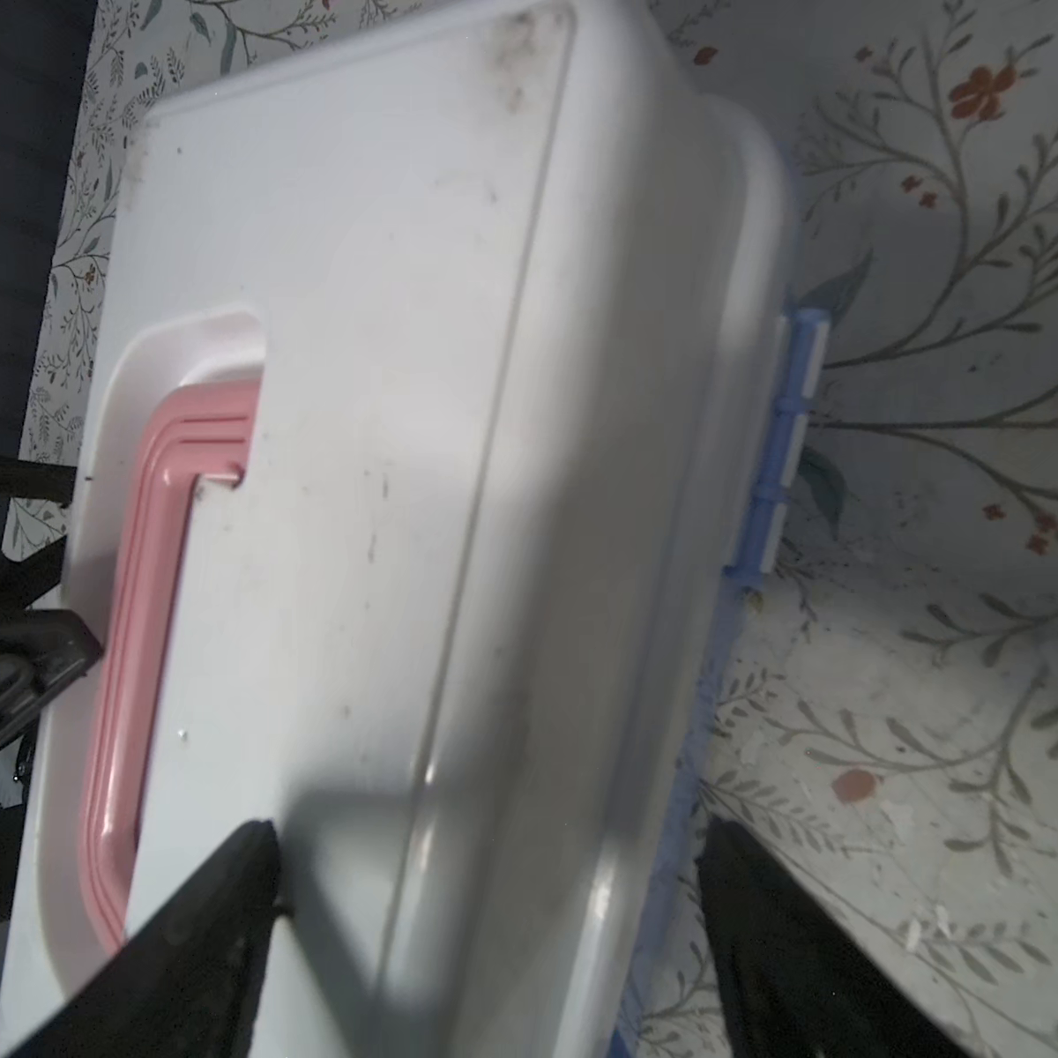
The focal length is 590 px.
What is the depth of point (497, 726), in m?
0.077
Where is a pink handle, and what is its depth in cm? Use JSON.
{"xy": [197, 438], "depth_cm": 12.5}
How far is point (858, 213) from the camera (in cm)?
16.5
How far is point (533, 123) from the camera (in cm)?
7.4
